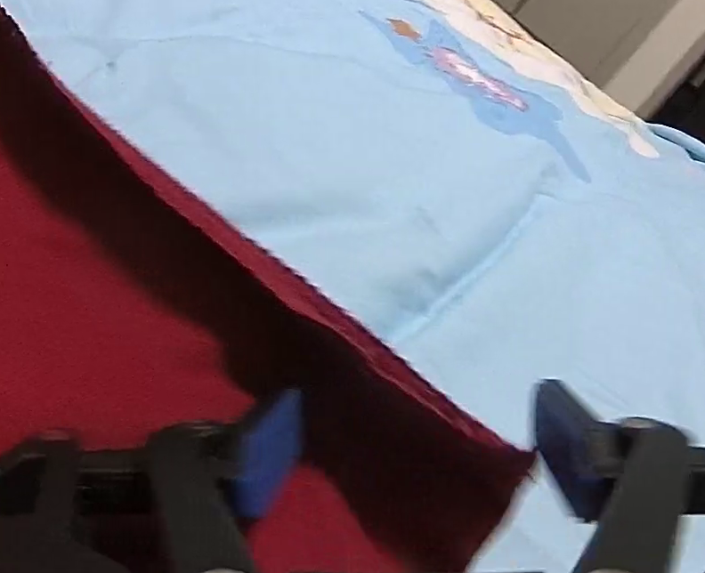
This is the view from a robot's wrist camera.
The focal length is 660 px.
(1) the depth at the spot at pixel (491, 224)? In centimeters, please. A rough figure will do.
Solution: It's roughly 34 cm from the lens.
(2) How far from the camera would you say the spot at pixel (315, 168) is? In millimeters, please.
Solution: 284 mm.
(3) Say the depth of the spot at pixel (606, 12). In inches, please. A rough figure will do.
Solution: 92 in from the camera.
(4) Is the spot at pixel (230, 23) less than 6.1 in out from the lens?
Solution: No.
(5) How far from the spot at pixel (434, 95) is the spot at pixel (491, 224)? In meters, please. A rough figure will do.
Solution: The distance is about 0.17 m.
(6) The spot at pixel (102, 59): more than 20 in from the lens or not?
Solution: No.
